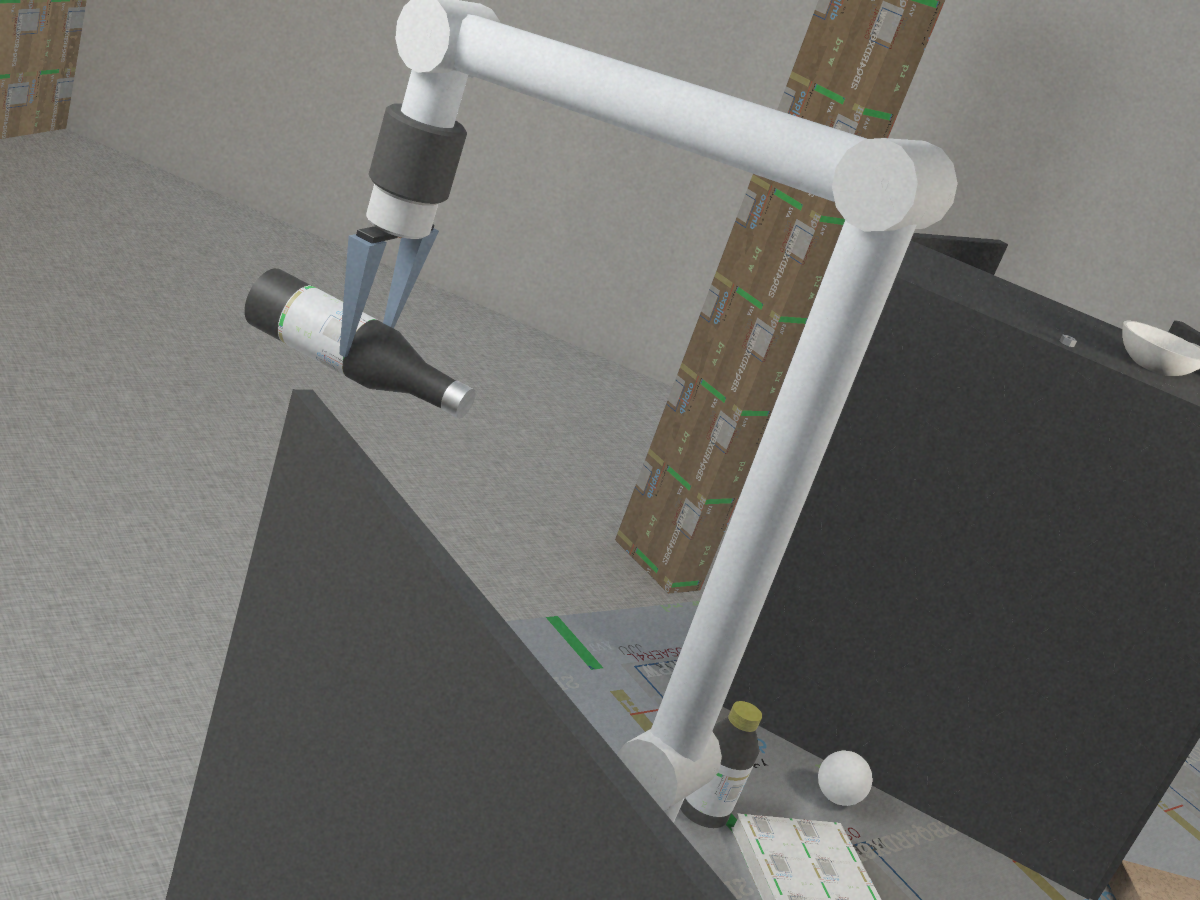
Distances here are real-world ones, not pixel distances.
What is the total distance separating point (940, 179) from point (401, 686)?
567 mm

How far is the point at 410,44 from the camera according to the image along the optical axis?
111.6 cm

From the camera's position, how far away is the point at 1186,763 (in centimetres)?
176.9

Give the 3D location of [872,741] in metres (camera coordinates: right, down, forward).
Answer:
(0.297, 0.318, 1.477)

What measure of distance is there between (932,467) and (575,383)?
2.942 metres

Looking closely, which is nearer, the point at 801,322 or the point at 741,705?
the point at 741,705

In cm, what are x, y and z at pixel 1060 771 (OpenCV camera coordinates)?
(47.8, 33.4, 140.5)

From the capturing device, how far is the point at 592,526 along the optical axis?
3447 mm

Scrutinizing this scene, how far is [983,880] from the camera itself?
1404mm

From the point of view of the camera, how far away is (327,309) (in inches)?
48.79

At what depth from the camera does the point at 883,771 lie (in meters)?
1.482

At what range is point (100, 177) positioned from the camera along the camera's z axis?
179.00 inches

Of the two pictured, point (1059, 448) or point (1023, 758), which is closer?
point (1059, 448)

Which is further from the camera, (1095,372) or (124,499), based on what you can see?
(124,499)

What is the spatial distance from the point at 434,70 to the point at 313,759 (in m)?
0.609

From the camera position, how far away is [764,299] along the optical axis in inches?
117.99

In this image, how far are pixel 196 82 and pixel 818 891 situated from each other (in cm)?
411.3
